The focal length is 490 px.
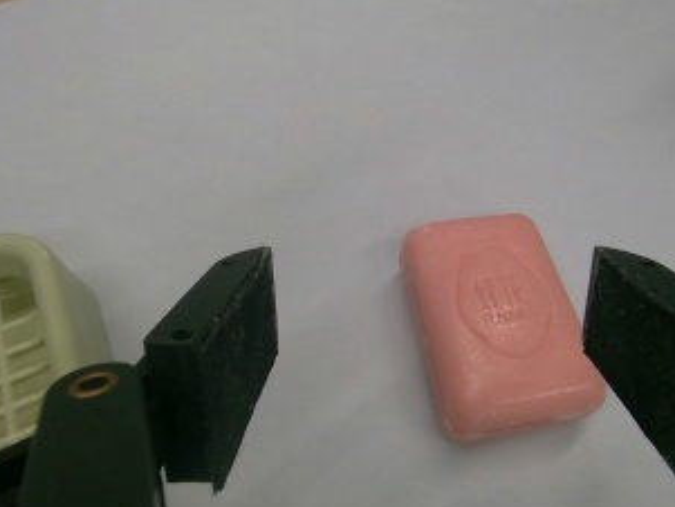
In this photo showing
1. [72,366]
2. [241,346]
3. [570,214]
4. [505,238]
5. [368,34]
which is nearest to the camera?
[241,346]

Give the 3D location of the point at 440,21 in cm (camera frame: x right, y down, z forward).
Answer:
(6.6, -14.9, 30.5)

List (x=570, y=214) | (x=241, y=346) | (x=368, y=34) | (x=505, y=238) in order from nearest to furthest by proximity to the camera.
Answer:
(x=241, y=346) < (x=505, y=238) < (x=570, y=214) < (x=368, y=34)

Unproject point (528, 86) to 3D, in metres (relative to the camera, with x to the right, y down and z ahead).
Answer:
(0.109, -0.096, 0.270)

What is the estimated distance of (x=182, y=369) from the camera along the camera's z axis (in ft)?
0.23

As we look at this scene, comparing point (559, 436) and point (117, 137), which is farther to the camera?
point (117, 137)

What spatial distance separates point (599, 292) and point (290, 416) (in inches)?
4.44

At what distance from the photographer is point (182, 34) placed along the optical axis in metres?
0.29

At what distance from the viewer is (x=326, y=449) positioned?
0.16 m

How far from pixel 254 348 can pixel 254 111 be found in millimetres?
192

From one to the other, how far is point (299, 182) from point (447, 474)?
13.8 cm

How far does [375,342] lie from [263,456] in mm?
55

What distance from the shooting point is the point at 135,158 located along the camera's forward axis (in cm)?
23.6

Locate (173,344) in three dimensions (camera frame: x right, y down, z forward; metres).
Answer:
(-0.022, 0.012, 0.069)

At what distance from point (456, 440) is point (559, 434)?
0.04 m

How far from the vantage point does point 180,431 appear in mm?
72

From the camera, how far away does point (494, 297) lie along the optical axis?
6.34 inches

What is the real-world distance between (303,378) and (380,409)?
2.9 centimetres

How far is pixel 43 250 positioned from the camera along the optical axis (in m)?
0.17

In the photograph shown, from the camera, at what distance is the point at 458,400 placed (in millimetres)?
146

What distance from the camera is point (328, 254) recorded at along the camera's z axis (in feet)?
0.67

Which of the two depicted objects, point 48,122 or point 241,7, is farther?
point 241,7

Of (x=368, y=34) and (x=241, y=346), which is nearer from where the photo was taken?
(x=241, y=346)
